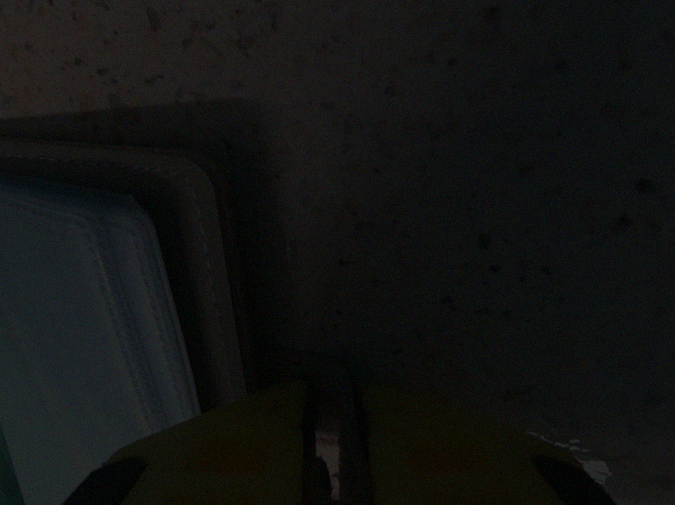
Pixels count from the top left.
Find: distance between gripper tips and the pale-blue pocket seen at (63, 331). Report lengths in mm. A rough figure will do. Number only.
53
